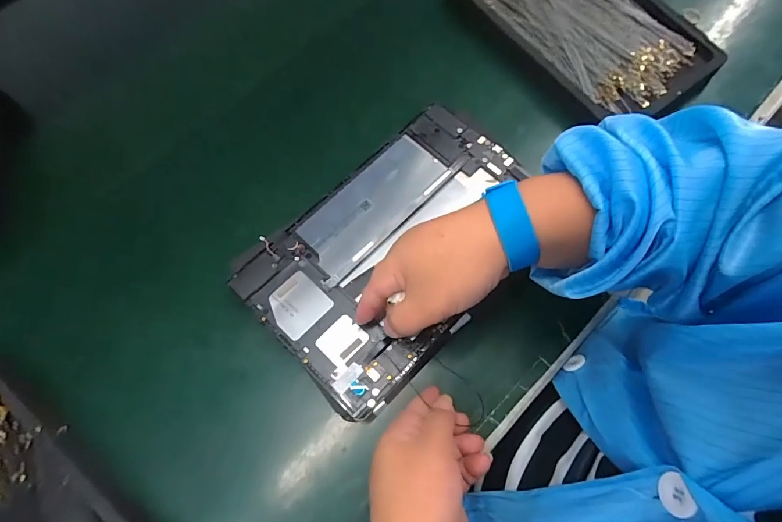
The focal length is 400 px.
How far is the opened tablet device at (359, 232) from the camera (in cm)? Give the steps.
Endpoints: (291, 354), (501, 145)
True size ≈ 23.6 cm
Apparent size = √((501 - 291)² + (354 - 145)²) = 296 px
Distance = focal length · true size / apparent size = 400 · 23.6 / 296 = 31.9 cm
